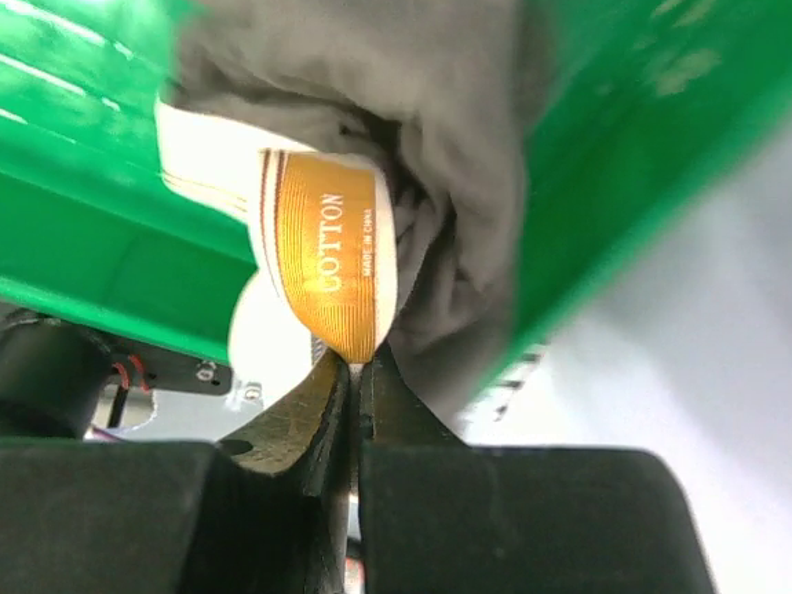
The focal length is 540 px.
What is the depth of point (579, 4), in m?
0.202
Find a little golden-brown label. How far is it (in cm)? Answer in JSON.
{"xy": [324, 204], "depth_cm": 13.3}
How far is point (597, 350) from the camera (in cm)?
29.2
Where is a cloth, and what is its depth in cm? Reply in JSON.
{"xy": [373, 53], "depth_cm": 16.9}
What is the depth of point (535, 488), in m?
0.032
